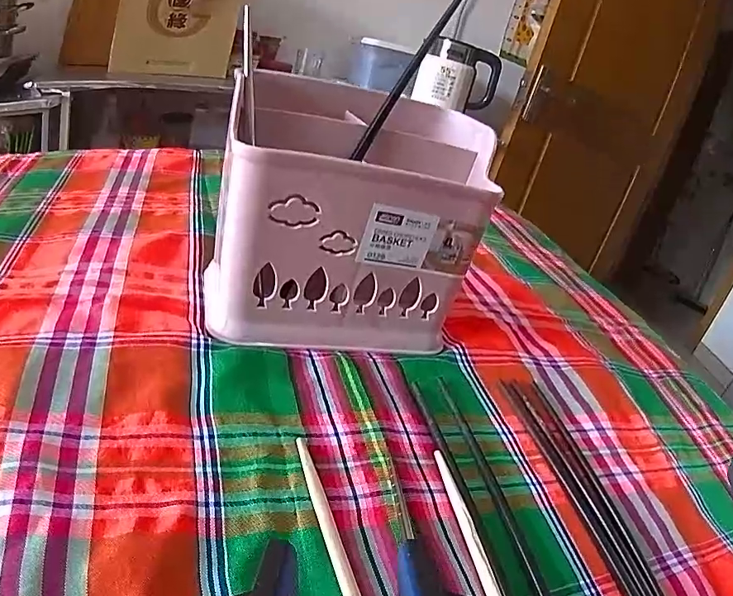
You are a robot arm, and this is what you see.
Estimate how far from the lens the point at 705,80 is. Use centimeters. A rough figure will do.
Around 250 centimeters.

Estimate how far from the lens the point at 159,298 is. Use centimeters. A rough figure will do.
Around 29 centimeters.

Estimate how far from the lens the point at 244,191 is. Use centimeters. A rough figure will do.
Around 24 centimeters.

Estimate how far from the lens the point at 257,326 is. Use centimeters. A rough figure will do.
Around 28 centimeters.

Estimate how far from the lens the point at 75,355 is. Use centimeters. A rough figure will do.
Around 23 centimeters.

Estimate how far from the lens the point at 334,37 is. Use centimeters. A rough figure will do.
Around 149 centimeters.

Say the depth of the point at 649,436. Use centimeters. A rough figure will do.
The camera is 31 centimeters from the point at 649,436.

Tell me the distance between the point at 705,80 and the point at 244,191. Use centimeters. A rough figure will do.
approx 346 centimeters

